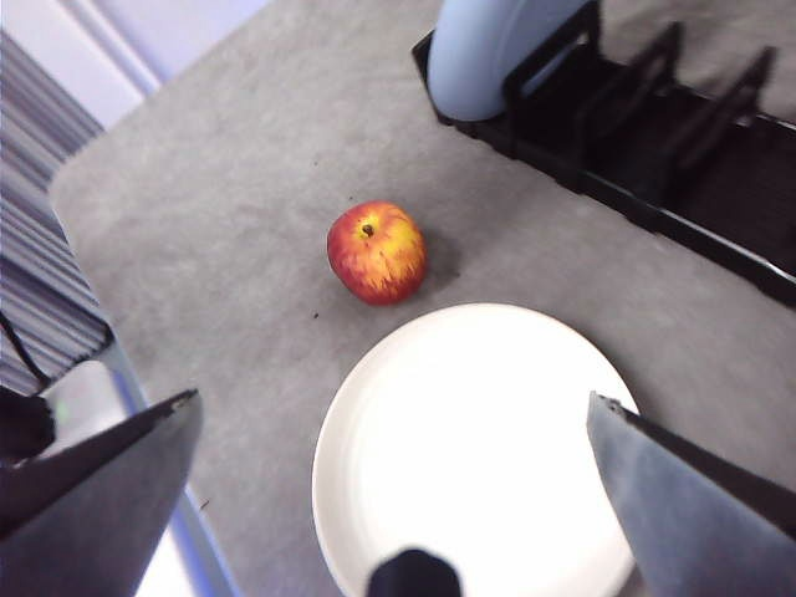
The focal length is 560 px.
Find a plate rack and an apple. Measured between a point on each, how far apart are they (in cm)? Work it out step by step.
Plate rack: pixel (697, 162), depth ≈ 38.3 cm
Apple: pixel (377, 253), depth ≈ 38.9 cm
Difference across the image ≈ 22.6 cm
Depth difference = 38.9 - 38.3 = 0.6 cm
Total distance = sqrt(difference across the image^2 + depth difference^2) = sqrt(22.6^2 + 0.6^2) = 22.6 cm
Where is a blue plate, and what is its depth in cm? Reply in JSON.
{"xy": [498, 44], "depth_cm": 37.0}
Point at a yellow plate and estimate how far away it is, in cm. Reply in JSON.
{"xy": [473, 435], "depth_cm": 36.2}
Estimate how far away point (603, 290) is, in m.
0.385
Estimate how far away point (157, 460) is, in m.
0.106
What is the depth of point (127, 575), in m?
0.100
